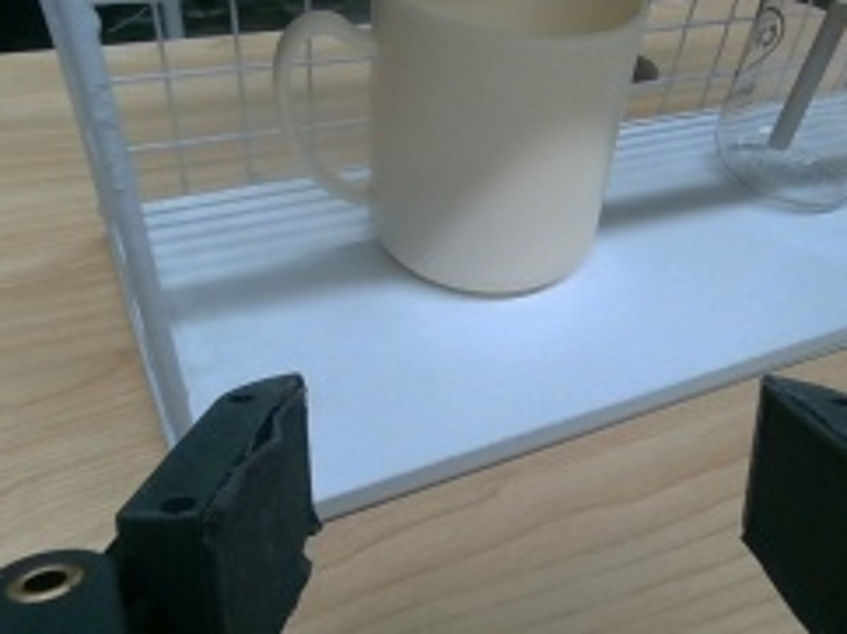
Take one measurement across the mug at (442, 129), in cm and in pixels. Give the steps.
True size ≈ 10.5 cm
Endpoints: (281, 129), (614, 129)
Apparent size = 614 - 281 = 333 px
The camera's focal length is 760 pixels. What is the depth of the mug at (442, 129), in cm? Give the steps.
Depth = focal length × true size / apparent size = 760 × 10.5 / 333 = 24.0 cm
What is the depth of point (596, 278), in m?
0.28
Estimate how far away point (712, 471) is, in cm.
24.6
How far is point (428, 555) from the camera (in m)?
0.21
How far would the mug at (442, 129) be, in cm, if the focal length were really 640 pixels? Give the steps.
Depth = focal length × true size / apparent size = 640 × 10.5 / 333 = 20.2 cm
